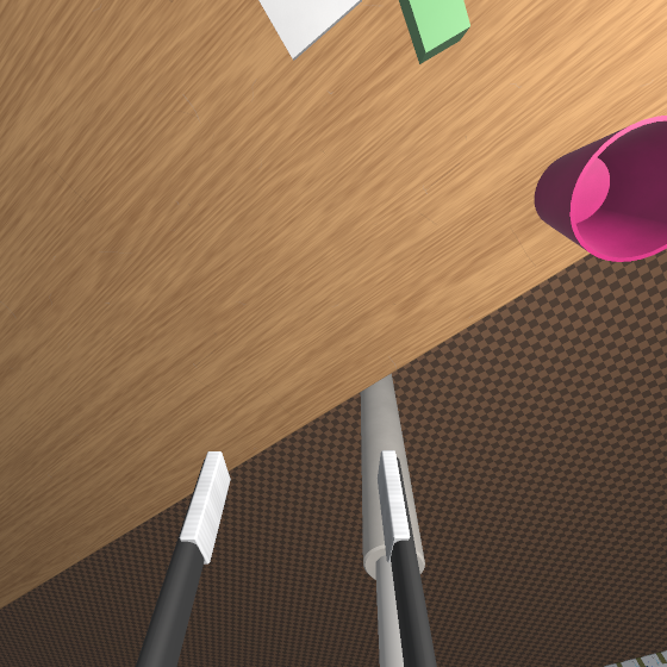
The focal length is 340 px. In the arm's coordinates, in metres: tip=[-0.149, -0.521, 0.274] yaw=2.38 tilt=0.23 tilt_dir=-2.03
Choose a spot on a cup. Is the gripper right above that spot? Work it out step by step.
Cup: pixel (611, 193)
Going straight down, the gripper lands at: (338, 276)
Gap right in the picture ≈ 0.238 m
Gap up in the picture ≈ 0.082 m
Picture right, in the arm's axes = (cos(yaw), sin(yaw)) = (cos(2.38), sin(2.38)) = (-0.724, 0.690)
Picture up, in the arm's axes = (-sin(yaw), cos(yaw)) = (-0.690, -0.724)
Move = gap right × picture right + gap up × picture up = 0.238 × (-0.724, 0.690) + 0.082 × (-0.690, -0.724) = (-0.229, 0.105) m
New position = tip + move = (-0.149, -0.521) + (-0.229, 0.105) = (-0.378, -0.416) m
Distance to move = √((-0.229)² + 0.105²) = 0.252 m
Lined up (within 0.02 m)? 0.252 ≥ 0.02, so no
